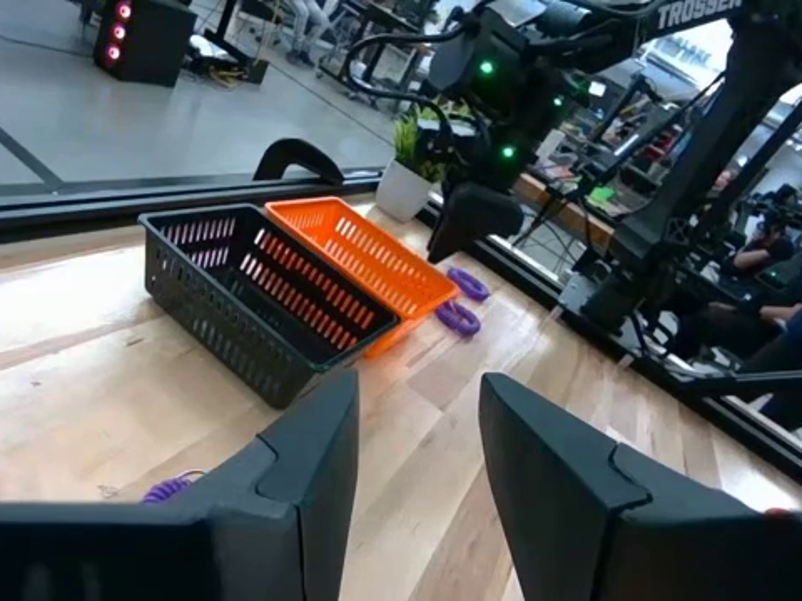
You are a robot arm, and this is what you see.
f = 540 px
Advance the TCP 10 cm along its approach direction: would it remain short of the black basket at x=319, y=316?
Yes
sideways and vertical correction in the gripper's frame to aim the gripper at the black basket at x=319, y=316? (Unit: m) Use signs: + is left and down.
[0.059, 0.093]
